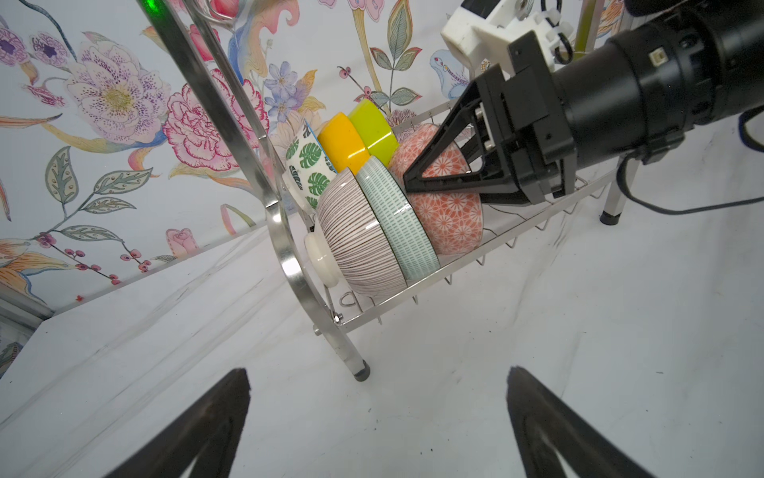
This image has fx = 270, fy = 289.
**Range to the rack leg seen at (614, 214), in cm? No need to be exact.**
29 centimetres

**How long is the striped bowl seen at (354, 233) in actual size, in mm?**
93 millimetres

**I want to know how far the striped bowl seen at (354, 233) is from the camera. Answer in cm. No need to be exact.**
19 centimetres

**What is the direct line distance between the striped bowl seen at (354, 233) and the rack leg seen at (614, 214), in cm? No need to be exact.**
29 centimetres

